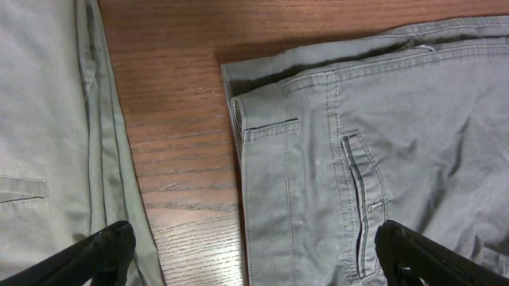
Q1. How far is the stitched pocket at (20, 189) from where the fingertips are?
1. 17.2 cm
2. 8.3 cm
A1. 1

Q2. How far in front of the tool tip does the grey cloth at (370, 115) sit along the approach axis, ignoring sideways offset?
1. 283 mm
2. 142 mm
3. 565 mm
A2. 2

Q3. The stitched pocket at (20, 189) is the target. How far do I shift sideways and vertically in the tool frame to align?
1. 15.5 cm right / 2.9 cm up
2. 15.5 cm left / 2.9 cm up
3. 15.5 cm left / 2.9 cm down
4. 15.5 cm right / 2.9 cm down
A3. 3

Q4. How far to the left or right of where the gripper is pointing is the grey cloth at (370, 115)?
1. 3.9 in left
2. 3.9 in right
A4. 2

